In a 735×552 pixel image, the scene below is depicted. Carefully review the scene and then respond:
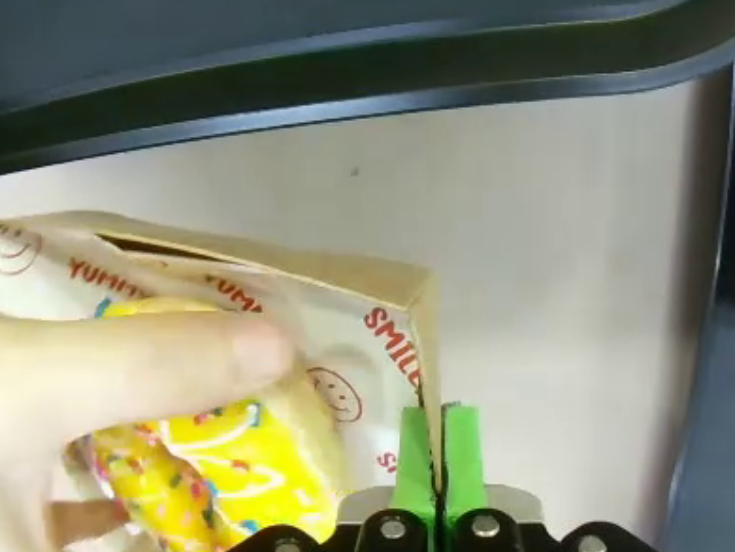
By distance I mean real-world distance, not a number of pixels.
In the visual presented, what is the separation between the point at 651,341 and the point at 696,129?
4.17 inches

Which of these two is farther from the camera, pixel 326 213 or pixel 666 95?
pixel 326 213

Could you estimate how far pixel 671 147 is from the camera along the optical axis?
26.4cm

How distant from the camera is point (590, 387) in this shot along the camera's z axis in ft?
1.062

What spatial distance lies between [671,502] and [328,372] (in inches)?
10.94

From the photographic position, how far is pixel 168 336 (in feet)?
0.471

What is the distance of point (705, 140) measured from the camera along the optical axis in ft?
0.852

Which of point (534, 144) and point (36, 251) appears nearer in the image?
point (36, 251)

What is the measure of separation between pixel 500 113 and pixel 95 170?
0.610 ft

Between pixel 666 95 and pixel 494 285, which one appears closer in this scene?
pixel 666 95

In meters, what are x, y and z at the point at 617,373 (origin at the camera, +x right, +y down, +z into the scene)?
(0.122, 0.049, 0.318)

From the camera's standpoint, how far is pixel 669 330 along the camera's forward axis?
11.95 inches

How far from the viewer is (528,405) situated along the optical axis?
1.093 ft

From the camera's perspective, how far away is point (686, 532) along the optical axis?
35.8 cm

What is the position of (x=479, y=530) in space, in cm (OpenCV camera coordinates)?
(1.7, 4.0, 10.0)

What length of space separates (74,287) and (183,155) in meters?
0.145

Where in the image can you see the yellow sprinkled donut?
(202, 477)

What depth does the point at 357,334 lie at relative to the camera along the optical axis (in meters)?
0.148
